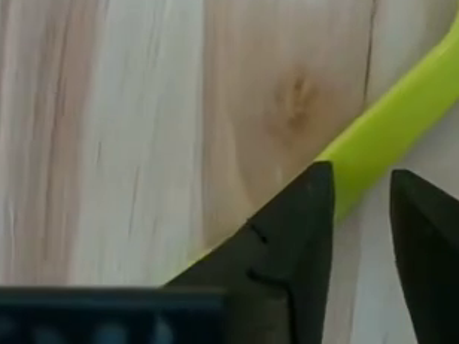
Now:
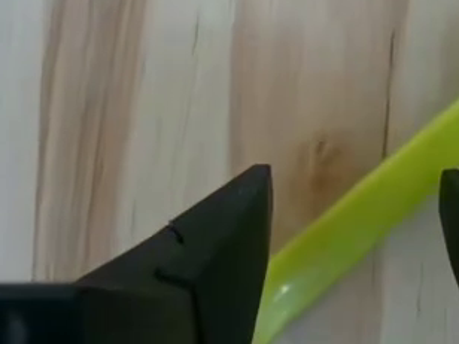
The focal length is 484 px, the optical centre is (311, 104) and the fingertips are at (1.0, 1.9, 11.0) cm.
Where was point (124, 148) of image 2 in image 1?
[88, 80]
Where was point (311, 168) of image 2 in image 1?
[289, 107]
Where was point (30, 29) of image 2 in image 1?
out of view
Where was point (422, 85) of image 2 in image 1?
[407, 21]
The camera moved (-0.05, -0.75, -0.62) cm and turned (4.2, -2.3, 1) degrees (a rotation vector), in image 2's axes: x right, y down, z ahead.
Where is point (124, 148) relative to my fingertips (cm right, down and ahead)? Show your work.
Match in image 1: (88, 80)
Lens distortion: small
With the camera's turn undone = (88, 80) rotated by (-4.2, 2.3, -1) degrees = (111, 119)
Parallax in y = 119 - 148 = -29 px
Pixels from centre = 119 - 104 = 15 px
Depth = (focal length * move down - pixels from centre * move ahead) / parallax = (484 * (-0.75) - 15 * (-0.62)) / (-29) = (-363 - (-9.3)) / (-29) = -353.7 / (-29) = 12.2 cm
Right of the camera = (x - centre x) * depth / focal length = (124 - 311) * 12.2 / 484 = -4.7 cm
Down from the camera = (y - centre y) * depth / focal length = (148 - 104) * 12.2 / 484 = 1.1 cm
Offset = (right, down, depth) - fingertips = (-4.7, 1.1, 12.2) - (1.0, 1.9, 11.0) = (-5.7, -0.8, 1.2) cm
If I closed now, would that point be between the fingertips? no
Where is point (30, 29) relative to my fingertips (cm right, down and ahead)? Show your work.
Match in image 1: out of view, so can't triangulate
Estimated depth ~ 11.3 cm
Right of the camera = (x - centre x) * depth / focal length = (30 - 311) * 11.3 / 484 = -6.6 cm
Down from the camera = (y - centre y) * depth / focal length = (29 - 104) * 11.3 / 484 = -1.8 cm
Offset = (right, down, depth) - fingertips = (-6.6, -1.8, 11.3) - (1.0, 1.9, 11.0) = (-7.6, -3.7, 0.3) cm
If I closed now, would that point be between the fingertips? no
